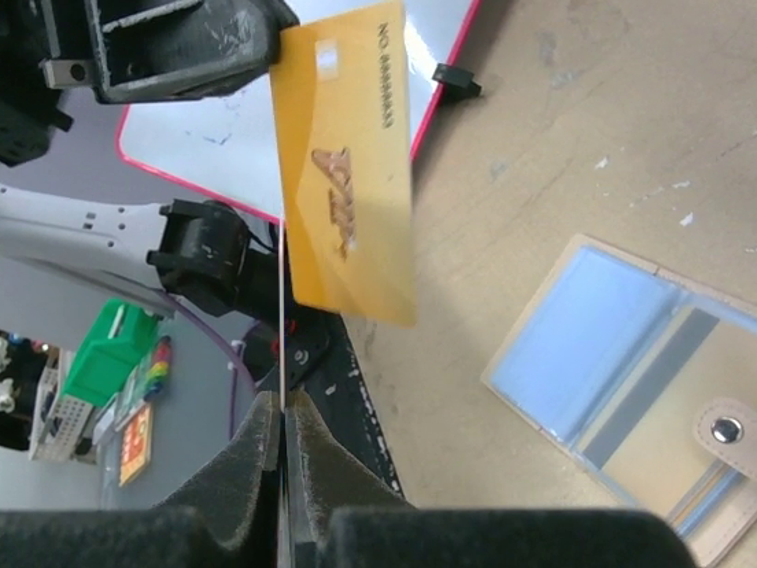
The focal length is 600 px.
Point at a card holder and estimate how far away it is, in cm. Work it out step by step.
Position in the image: (691, 394)
Opposite edges: (607, 486), (736, 299)
Size in pixels = sqrt((736 - 607)**2 + (486 - 299)**2) = 227 px
Real size ~ 10.2 cm
Depth = focal length * real size / size in pixels = 600 * 10.2 / 227 = 27.0 cm
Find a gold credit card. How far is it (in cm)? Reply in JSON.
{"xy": [340, 69], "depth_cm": 16.1}
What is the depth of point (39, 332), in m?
1.085
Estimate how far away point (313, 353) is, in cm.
53.2
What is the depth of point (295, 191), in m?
0.187
